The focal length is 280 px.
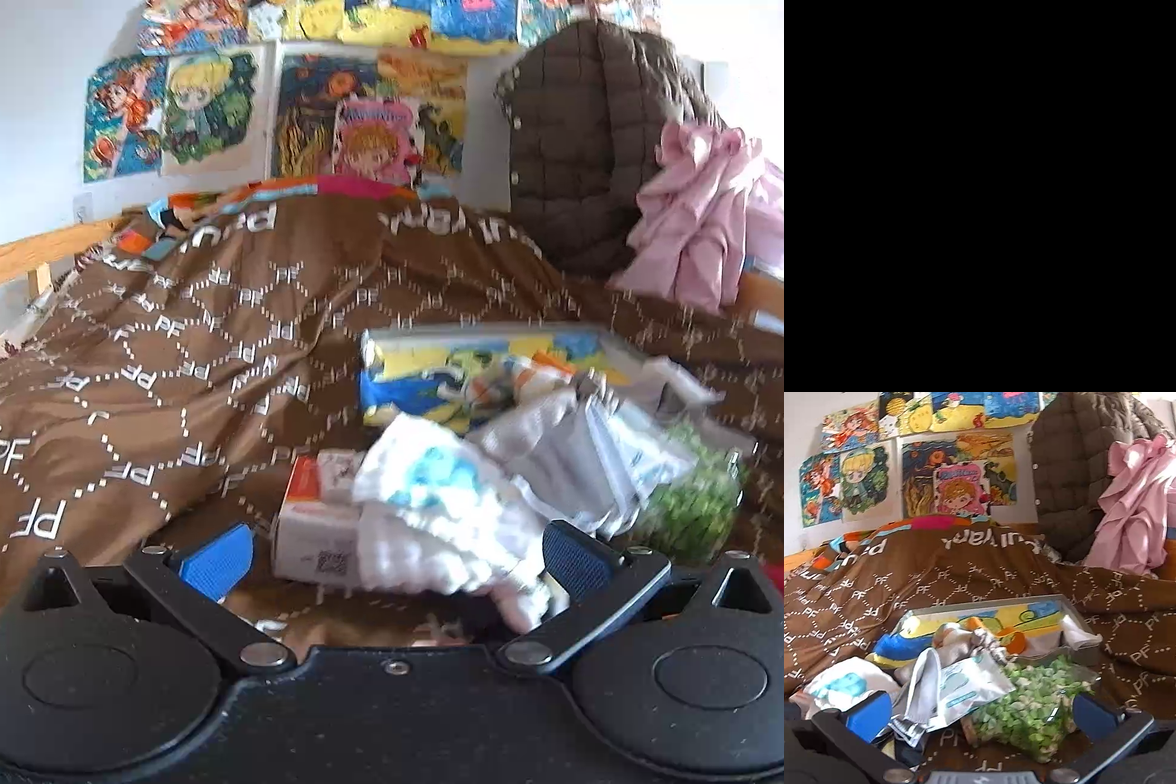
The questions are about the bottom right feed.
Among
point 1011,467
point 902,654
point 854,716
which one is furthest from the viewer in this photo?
point 1011,467

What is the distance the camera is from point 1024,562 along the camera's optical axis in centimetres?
75.1

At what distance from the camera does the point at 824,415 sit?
1126 millimetres

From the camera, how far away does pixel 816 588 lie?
2.312 ft

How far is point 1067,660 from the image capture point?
0.345 meters

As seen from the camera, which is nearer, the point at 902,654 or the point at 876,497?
the point at 902,654

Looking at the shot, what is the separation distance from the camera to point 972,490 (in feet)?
4.105

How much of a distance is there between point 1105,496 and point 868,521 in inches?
41.52

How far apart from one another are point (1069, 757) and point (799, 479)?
1.614 meters

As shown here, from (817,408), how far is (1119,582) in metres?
1.613

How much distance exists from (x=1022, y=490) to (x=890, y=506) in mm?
617

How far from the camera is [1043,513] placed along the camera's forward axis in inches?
39.25

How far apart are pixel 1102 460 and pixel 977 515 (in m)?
0.462

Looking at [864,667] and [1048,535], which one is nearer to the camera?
[864,667]

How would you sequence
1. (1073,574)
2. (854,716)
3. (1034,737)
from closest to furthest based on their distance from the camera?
(854,716) < (1034,737) < (1073,574)

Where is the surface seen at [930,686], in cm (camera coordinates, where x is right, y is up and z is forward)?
(-5.2, -10.0, 27.5)

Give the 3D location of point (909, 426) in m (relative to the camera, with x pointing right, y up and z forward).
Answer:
(-0.333, 0.783, 1.168)

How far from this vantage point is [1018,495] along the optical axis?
4.155ft

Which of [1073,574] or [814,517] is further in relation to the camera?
[814,517]

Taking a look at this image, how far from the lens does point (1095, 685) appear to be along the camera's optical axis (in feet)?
0.920

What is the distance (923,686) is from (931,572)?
1.696 feet

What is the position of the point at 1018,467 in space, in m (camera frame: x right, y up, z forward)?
(0.174, 0.568, 1.234)

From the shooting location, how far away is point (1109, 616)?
0.470 metres
